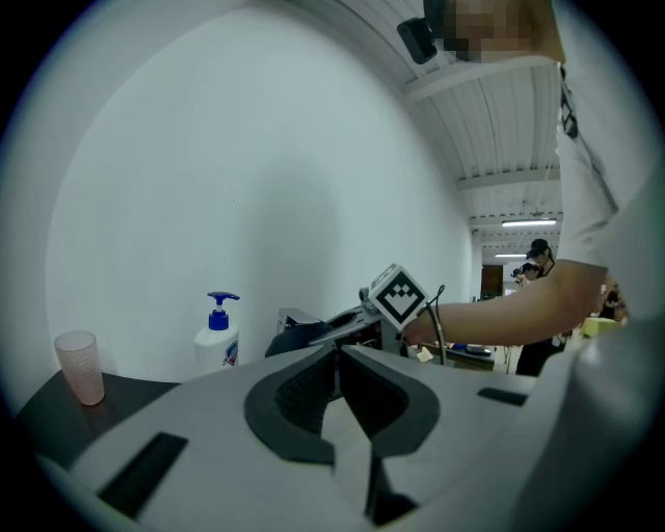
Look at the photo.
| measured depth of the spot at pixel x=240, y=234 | 29.0 cm. |
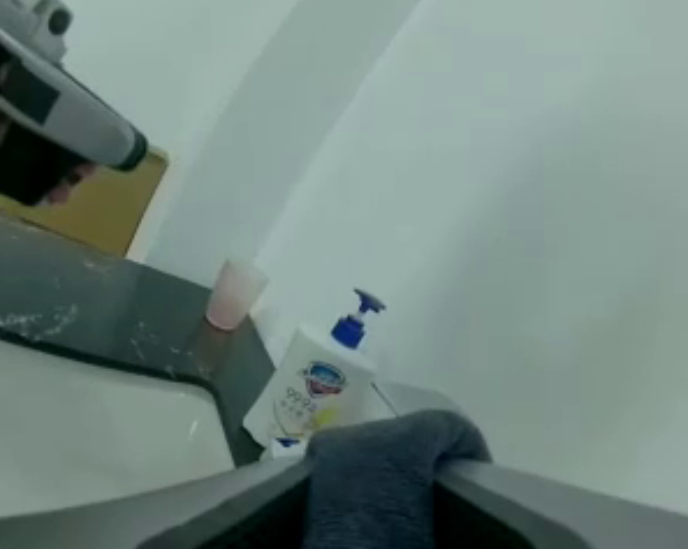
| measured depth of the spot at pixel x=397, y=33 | 64.8 cm. |
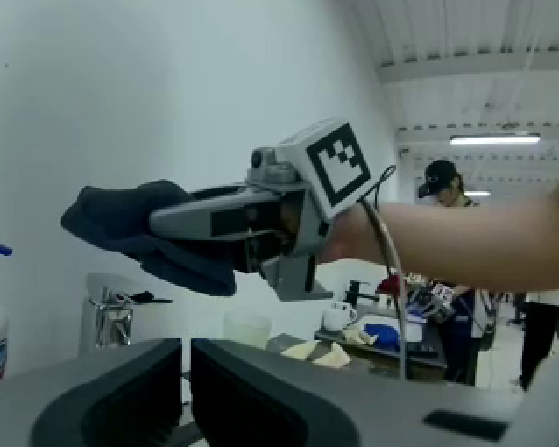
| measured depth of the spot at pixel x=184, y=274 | 19.4 cm. |
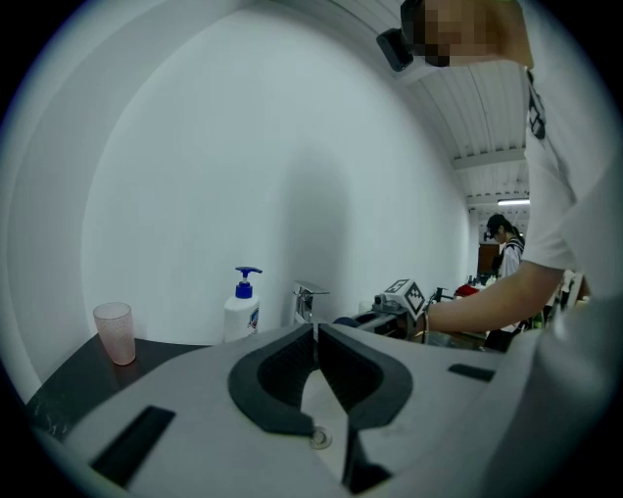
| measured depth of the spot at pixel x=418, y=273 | 79.9 cm. |
